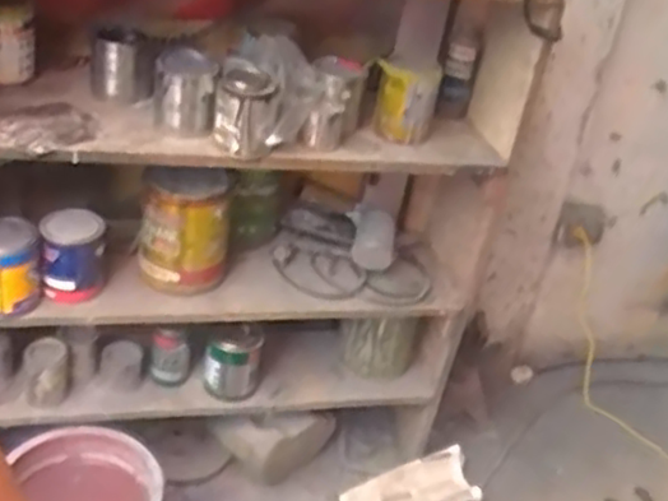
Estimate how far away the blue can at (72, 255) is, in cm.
140.8
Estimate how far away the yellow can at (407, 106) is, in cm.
143.7
